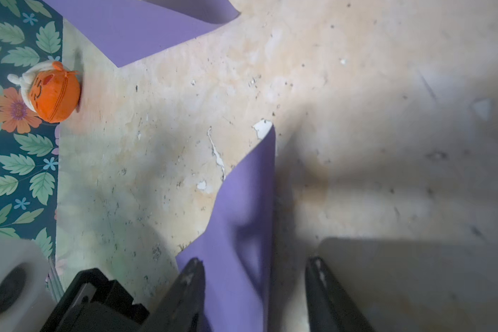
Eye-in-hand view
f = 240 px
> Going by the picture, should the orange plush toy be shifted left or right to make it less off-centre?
right
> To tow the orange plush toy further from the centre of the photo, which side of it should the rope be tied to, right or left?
left
